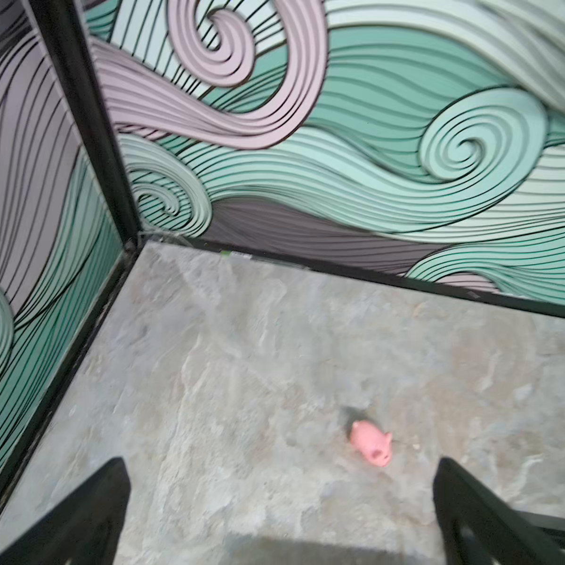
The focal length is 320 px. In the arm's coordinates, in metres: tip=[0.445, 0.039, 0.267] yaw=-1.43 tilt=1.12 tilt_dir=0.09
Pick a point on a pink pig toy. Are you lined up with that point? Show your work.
Pink pig toy: pixel (369, 440)
Going straight down, the gripper lands at: (249, 529)
Gap right in the picture: about 0.119 m
Gap up in the picture: about 0.067 m
Picture right, in the arm's axes = (cos(yaw), sin(yaw)) = (cos(-1.43), sin(-1.43)) = (0.140, -0.990)
Picture up, in the arm's axes = (-sin(yaw), cos(yaw)) = (0.990, 0.140)
Move = gap right * picture right + gap up * picture up = 0.119 * (0.140, -0.990) + 0.067 * (0.990, 0.140) = (0.083, -0.108) m
Target = tip + move = (0.445, 0.039) + (0.083, -0.108) = (0.528, -0.069) m
Length of the move = sqrt(0.083^2 + (-0.108)^2) = 0.136 m
Lined up (within 0.02 m)? 0.136 >= 0.02, so no
